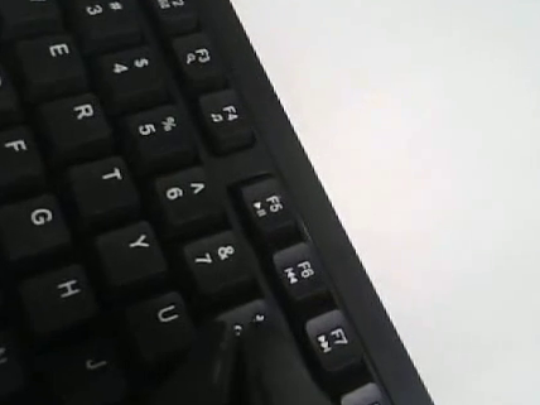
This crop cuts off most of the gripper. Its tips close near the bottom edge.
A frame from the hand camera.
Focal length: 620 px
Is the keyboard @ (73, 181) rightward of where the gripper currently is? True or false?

false

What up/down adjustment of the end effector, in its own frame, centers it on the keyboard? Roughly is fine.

31 millimetres up

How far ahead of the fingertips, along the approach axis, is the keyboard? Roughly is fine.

45 millimetres

